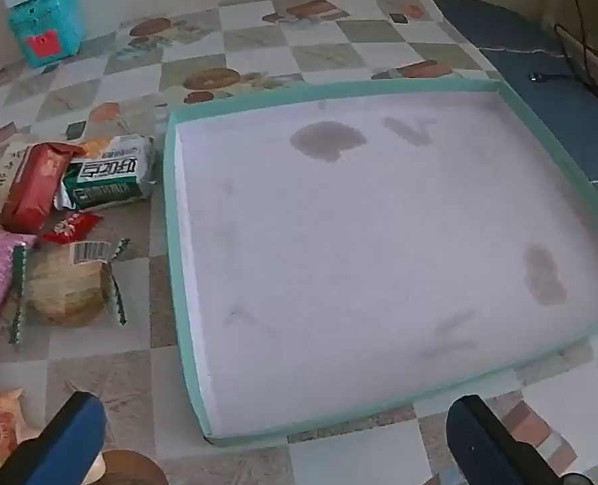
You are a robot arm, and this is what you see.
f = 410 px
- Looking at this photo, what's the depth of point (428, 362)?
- 20.2 centimeters
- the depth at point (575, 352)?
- 20.5 centimeters
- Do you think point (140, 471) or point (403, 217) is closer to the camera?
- point (140, 471)
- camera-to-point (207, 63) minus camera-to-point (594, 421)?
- 19.5 centimeters
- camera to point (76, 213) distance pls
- 24.6 centimeters
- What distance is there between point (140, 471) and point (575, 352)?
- 25.5 centimeters
